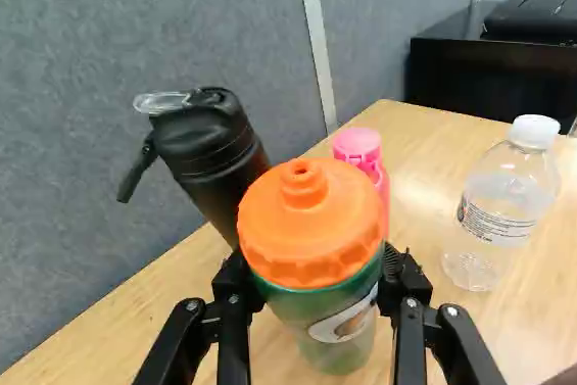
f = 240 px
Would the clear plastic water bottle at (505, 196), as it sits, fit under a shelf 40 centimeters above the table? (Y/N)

Y

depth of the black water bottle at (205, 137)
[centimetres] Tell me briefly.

16 centimeters.

